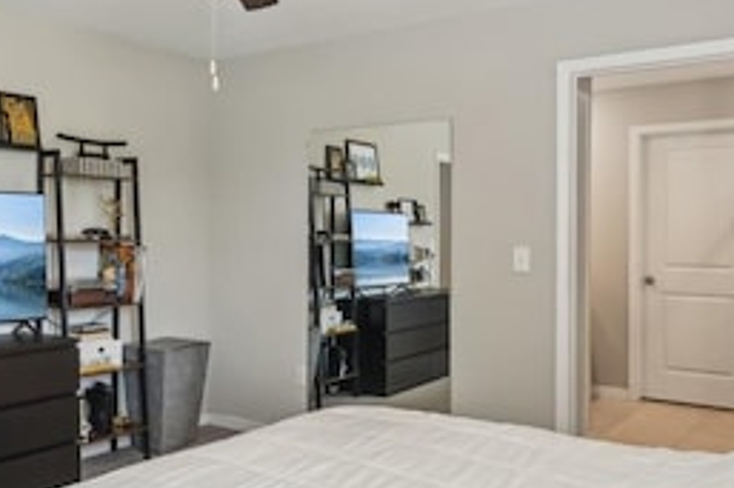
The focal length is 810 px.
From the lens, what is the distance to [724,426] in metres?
5.61

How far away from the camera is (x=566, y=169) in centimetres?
411

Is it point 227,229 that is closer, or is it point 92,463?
point 92,463

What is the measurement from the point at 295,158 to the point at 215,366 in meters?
1.46

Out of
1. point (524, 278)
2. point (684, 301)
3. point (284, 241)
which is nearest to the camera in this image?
point (524, 278)

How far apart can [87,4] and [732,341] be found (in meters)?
4.79

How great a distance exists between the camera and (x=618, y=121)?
20.6 feet

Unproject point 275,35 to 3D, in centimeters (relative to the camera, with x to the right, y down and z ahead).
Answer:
(-55, -121, 466)

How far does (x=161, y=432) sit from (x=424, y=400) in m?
1.46

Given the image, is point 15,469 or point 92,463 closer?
point 15,469

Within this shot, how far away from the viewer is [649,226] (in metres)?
6.31

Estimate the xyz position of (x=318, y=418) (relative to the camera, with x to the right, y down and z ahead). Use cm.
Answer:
(-17, 56, 266)

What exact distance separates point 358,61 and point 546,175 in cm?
128

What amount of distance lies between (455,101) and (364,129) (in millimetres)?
583

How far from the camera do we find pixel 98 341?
4.18 metres

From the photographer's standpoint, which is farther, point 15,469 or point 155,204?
point 155,204

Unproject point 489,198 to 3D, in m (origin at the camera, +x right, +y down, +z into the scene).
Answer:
(0.59, -0.24, 4.31)

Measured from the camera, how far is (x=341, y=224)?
192 inches

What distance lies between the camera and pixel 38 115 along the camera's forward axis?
4.10 metres

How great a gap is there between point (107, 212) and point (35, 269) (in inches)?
30.2

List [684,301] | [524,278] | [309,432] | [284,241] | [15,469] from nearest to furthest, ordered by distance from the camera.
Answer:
1. [309,432]
2. [15,469]
3. [524,278]
4. [284,241]
5. [684,301]

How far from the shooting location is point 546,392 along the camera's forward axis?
13.6ft

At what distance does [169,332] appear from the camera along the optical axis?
195 inches
